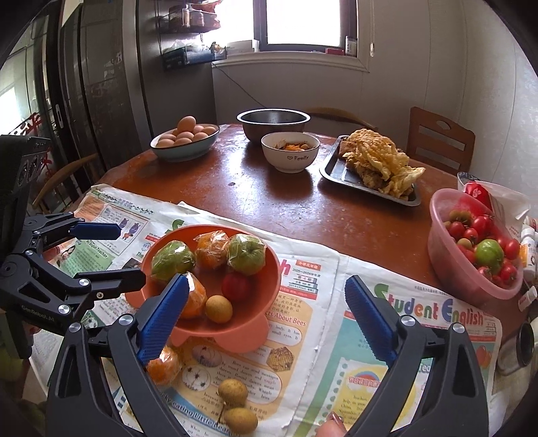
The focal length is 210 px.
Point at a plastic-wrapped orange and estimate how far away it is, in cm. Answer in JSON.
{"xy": [210, 252], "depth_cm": 20.7}
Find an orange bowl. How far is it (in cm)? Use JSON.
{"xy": [245, 332], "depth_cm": 15.3}
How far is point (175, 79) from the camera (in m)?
0.748
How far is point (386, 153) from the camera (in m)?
0.323
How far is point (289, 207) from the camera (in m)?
0.316
